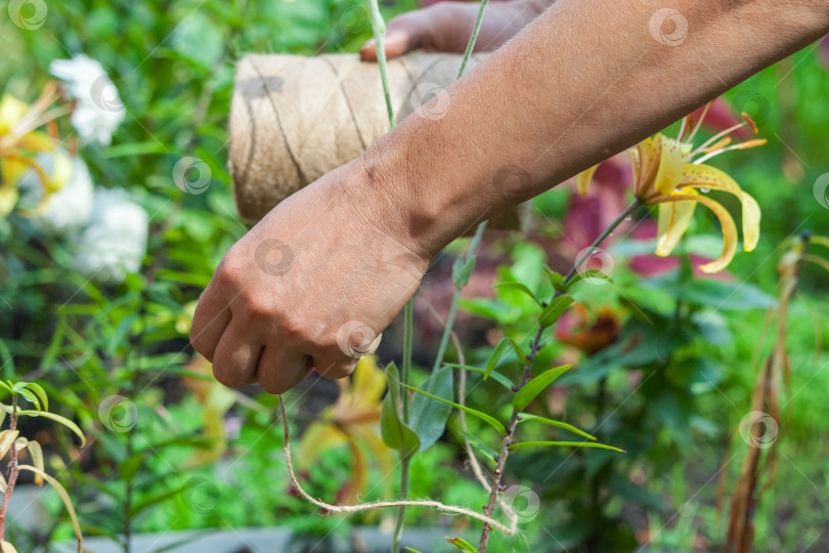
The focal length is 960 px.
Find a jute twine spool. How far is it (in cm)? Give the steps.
Position in the image: (325, 119)
Opposite edges: (231, 137), (483, 57)
Size in the image = sqrt((483 - 231)**2 + (137 - 57)**2) = 264 px
Actual size ~ 19.7 cm
Distance from the camera = focal length * actual size / size in the image = 960 * 19.7 / 264 = 71.6 cm
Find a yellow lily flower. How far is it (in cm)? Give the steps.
Position in the image: (689, 186)
Opposite edges: (631, 147), (758, 238)
Size in the image = sqrt((758 - 631)**2 + (238 - 147)**2) = 156 px
Actual size ~ 10.1 cm
Distance from the camera = focal length * actual size / size in the image = 960 * 10.1 / 156 = 62.2 cm
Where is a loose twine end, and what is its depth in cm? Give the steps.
Position in the image: (383, 504)
Opposite edges: (287, 463), (514, 535)
Size in the image = sqrt((514 - 287)**2 + (535 - 463)**2) = 238 px
Actual size ~ 13.2 cm
Distance from the camera = focal length * actual size / size in the image = 960 * 13.2 / 238 = 53.2 cm
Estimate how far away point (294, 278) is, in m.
0.524
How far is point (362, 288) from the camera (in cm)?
53.4
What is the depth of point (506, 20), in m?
0.818
